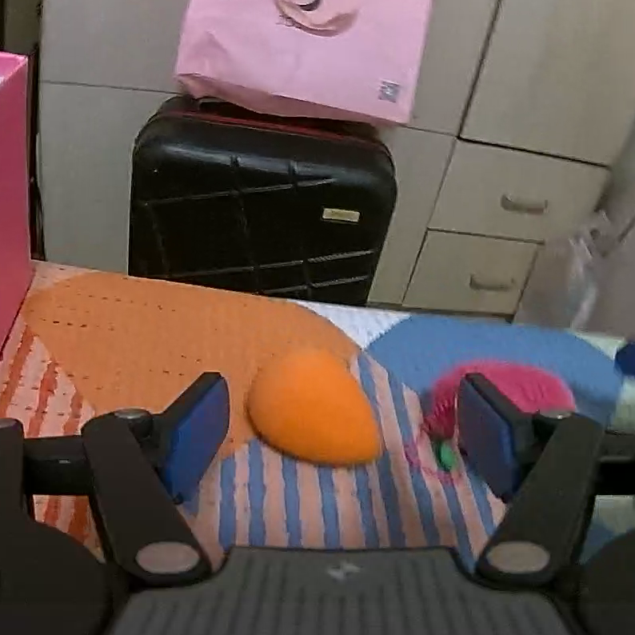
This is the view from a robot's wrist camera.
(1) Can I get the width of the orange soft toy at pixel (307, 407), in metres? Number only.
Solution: 0.042
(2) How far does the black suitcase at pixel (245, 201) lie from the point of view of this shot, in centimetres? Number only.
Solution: 75.9
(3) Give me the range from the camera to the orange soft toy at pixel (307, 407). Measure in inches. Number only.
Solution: 8.1
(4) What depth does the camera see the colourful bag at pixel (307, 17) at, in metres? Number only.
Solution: 0.744
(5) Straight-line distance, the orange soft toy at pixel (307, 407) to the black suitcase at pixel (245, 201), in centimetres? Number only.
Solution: 57.4
